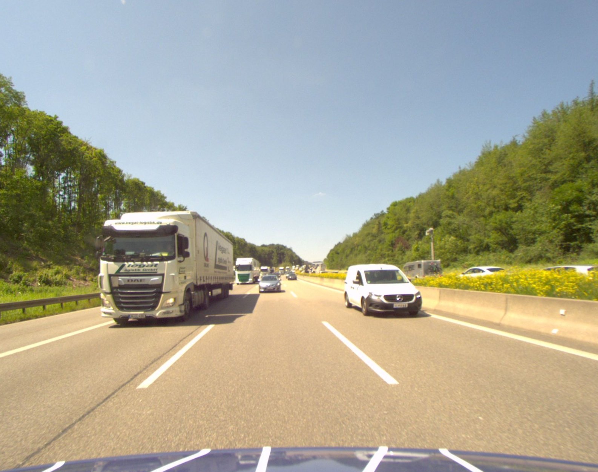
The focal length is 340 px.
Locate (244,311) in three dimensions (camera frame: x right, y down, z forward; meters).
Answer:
(-2.48, 3.37, 14.67)

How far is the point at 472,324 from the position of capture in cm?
1025

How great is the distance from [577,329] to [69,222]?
252 ft

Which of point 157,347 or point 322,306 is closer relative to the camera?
point 157,347

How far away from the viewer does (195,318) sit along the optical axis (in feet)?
42.1

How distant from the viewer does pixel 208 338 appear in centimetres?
864

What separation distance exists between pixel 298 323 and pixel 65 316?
438 inches

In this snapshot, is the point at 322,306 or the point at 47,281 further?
the point at 47,281

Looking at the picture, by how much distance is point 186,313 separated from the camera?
11.1 meters

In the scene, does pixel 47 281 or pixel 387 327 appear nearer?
pixel 387 327

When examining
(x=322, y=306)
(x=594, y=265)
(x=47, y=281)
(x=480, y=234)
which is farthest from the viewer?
(x=480, y=234)

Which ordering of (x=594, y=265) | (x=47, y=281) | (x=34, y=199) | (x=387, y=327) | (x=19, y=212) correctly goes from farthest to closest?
(x=34, y=199) → (x=19, y=212) → (x=594, y=265) → (x=47, y=281) → (x=387, y=327)

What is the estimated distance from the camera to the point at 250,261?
50.3 m

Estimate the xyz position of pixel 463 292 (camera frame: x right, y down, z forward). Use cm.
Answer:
(507, 184, 1128)

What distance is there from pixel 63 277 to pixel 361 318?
3268 centimetres

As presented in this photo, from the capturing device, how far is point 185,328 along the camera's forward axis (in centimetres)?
1037

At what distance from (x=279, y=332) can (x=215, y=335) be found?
180cm

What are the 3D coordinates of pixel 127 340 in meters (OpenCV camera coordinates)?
(-4.56, 2.76, 8.43)

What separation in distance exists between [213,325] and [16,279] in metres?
25.3

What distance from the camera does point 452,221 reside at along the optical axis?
73.1 meters

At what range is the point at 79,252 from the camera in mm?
50633

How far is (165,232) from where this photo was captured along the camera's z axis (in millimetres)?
10354

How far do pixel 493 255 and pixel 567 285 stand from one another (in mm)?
54832
